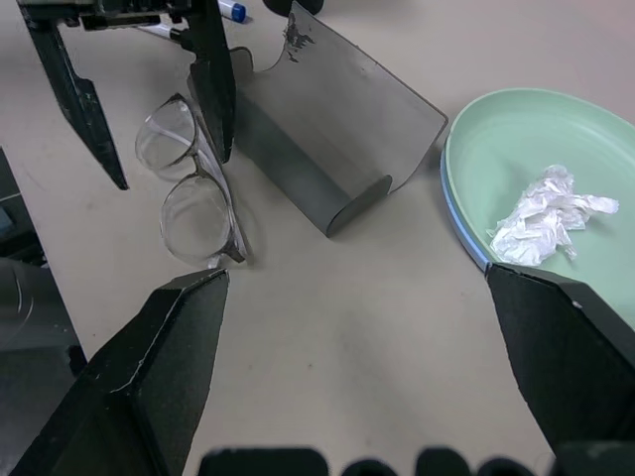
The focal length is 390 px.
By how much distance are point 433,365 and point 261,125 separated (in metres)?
0.173

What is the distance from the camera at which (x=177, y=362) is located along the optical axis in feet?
0.231

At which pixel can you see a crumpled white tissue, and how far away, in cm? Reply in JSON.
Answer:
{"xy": [545, 212], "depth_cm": 23.9}

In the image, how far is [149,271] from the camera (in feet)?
0.685

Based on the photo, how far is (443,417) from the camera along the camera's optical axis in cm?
19.3

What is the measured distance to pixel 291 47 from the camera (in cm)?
27.1

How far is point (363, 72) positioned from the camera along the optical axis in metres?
0.254

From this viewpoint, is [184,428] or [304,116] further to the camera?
[304,116]

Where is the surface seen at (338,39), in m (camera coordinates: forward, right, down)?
(0.254, 0.017, -0.131)

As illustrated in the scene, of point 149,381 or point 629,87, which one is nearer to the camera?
point 149,381

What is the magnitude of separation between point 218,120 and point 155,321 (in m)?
0.157

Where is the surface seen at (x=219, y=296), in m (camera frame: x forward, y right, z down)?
(0.099, -0.024, 0.015)

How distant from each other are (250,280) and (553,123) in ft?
0.871

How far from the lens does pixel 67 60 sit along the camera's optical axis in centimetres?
16.1

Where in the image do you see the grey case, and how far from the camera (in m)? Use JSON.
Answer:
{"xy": [327, 130], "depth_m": 0.257}

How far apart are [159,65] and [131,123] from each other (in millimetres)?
58

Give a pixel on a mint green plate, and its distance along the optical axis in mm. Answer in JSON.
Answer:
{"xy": [496, 130], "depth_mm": 289}

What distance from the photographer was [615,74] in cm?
36.5

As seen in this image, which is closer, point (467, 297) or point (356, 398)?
point (356, 398)

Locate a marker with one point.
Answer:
[230, 11]

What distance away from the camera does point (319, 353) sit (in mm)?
200
